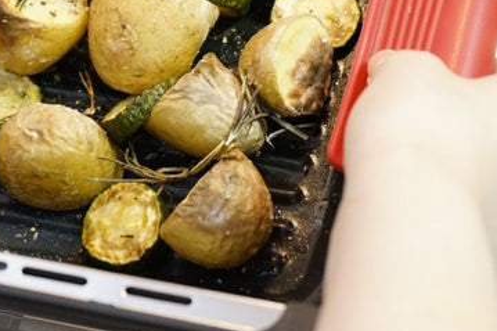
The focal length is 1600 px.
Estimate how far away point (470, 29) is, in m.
0.621
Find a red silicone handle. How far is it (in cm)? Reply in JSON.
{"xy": [429, 22], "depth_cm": 63.3}
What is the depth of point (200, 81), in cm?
68.6
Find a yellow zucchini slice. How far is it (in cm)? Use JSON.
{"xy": [321, 4], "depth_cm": 72.8}
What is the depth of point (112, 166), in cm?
69.8
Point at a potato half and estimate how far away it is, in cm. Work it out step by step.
Position in the image: (144, 32)
Edge pixels: (89, 43), (218, 17)
Apparent size = √((218 − 89)² + (43 − 17)²) = 132 px
Actual size ≈ 5.8 cm
Depth = focal length × actual size ÷ apparent size = 1600 × 5.8 ÷ 132 = 70.3 cm
